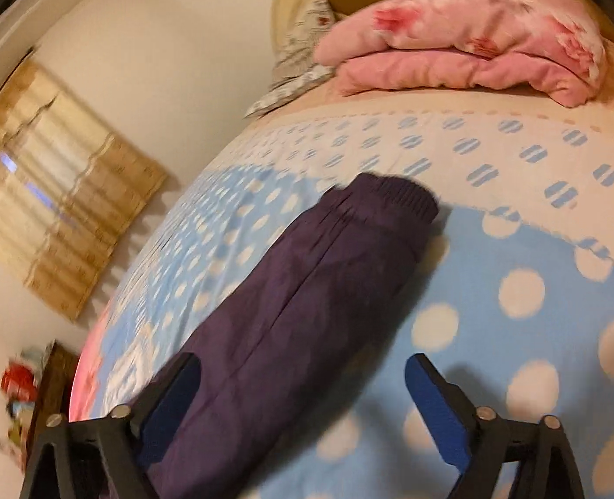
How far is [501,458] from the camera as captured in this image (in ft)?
0.126

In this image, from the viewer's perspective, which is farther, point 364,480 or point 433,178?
point 433,178

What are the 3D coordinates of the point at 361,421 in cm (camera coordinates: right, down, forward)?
(2.8, 8.5, 11.3)

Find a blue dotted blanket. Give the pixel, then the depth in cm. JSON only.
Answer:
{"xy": [518, 329], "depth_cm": 9.3}

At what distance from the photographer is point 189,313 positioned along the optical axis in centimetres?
28.7

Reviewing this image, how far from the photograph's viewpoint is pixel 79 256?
146.2 centimetres

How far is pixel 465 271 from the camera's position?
130 millimetres

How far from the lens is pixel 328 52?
44.3cm

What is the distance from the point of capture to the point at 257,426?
118 mm

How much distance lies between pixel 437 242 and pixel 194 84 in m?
2.084

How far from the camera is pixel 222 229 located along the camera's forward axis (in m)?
0.370

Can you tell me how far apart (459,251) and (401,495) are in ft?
0.433

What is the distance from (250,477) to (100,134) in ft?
6.854

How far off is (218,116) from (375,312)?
204.9cm

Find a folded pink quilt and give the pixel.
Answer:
[465,58]

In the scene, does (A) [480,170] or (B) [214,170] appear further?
(B) [214,170]

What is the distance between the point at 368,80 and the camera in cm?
39.2

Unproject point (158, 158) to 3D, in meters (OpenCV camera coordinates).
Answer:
(-1.048, -0.684, 1.658)

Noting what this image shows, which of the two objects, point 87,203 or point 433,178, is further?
point 87,203
